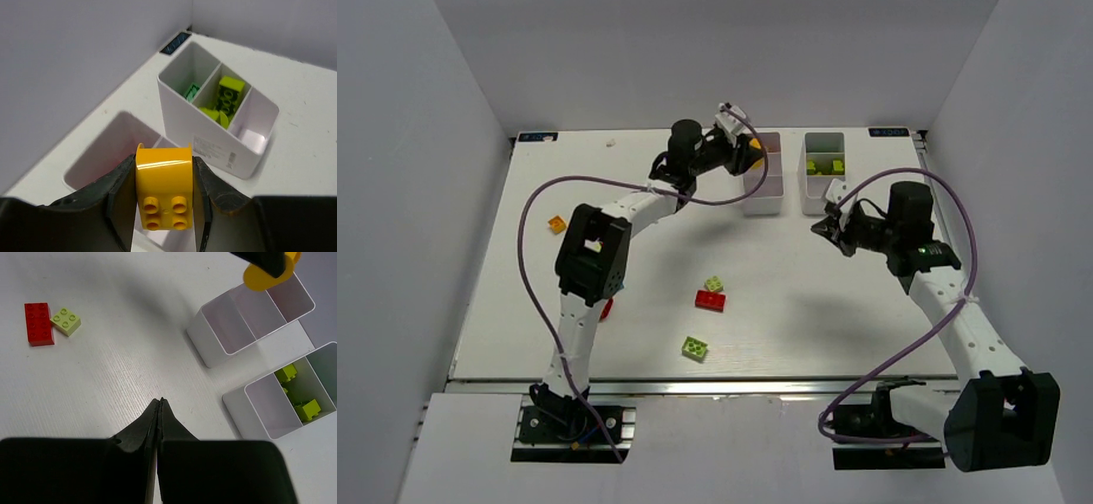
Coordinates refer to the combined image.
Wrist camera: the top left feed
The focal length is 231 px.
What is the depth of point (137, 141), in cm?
27.9
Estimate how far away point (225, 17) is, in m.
0.577
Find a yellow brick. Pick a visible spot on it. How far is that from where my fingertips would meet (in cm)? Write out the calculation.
Where the fingertips would meet: at (165, 161), depth ≈ 14.9 cm
Yellow brick: at (164, 177), depth ≈ 12.7 cm
Forward = object depth - fingertip depth = 12.7 - 14.9 = -2.2 cm
Right of the fingertips ≈ 0.0 cm
Down from the fingertips ≈ 0.7 cm
Straight-line distance = √(forward² + right² + down²) = √((-2.2)² + 0.0² + 0.7²) = 2.3 cm
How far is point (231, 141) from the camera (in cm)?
28.4
